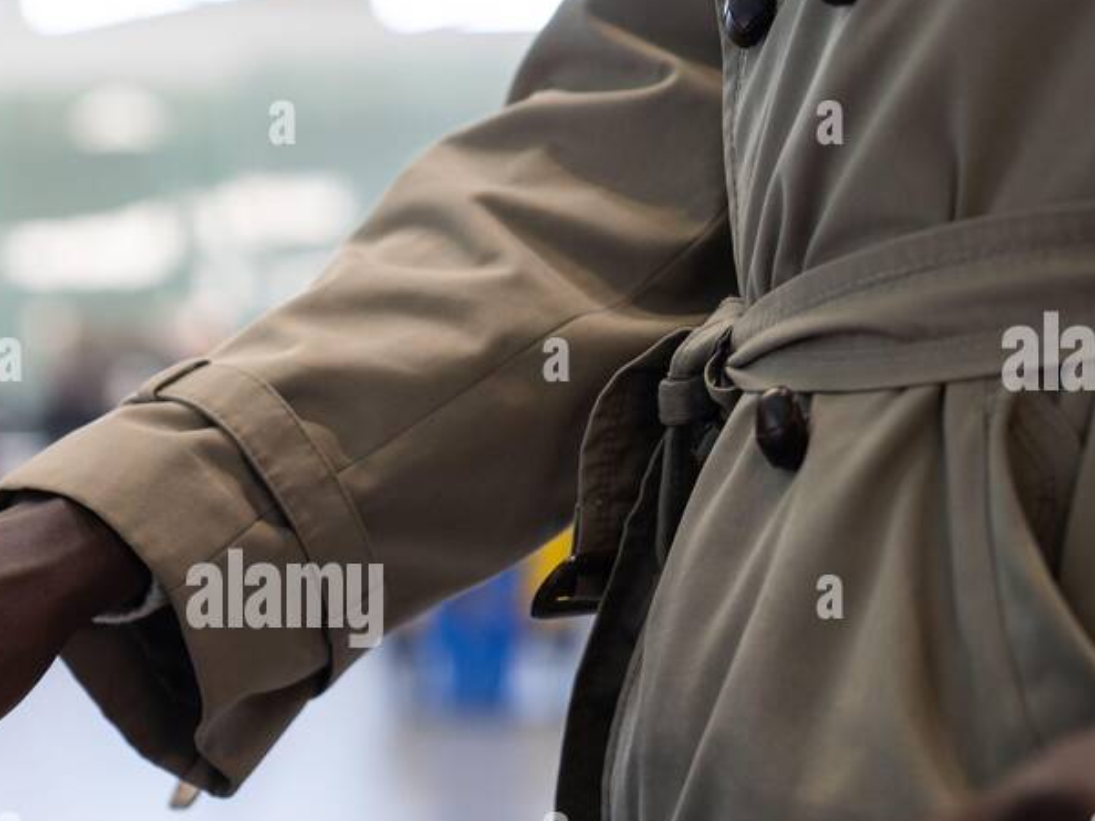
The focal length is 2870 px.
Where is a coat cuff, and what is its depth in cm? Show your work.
Location: (183, 520)
Edges: (188, 363), (216, 790)
Apparent span = sqrt((216 - 188)**2 + (790 - 363)**2) = 428 px
Physical span ~ 13.0 cm
Depth = focal length * physical span / apparent span = 2870 * 13.0 / 428 = 87.2 cm
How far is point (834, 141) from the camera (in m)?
0.79
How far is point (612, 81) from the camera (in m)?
0.92
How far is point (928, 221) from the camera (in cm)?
76.8
